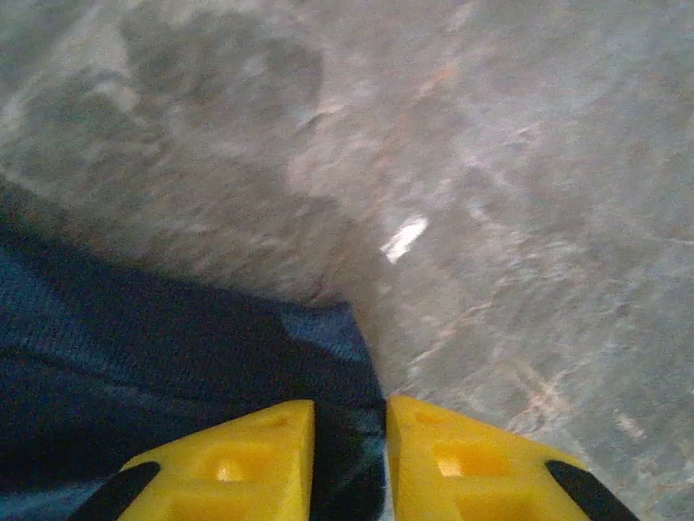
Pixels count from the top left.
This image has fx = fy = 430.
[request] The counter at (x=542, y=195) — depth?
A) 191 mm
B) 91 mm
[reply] B)
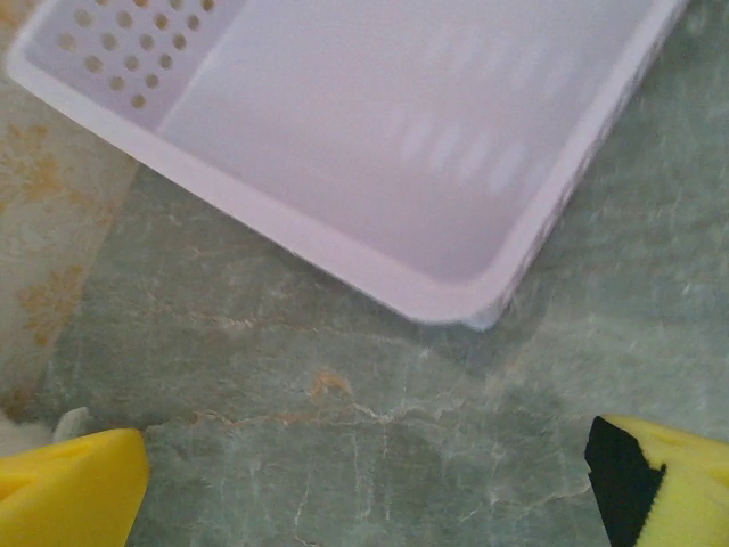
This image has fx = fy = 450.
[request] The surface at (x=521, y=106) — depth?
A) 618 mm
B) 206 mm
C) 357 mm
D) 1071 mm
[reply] B)
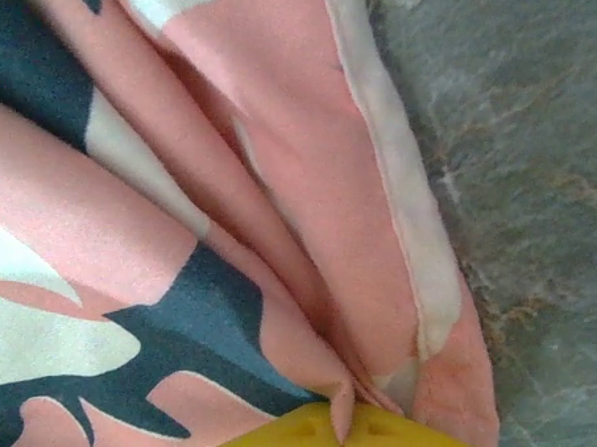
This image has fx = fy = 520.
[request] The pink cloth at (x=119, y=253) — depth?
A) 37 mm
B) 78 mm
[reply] B)
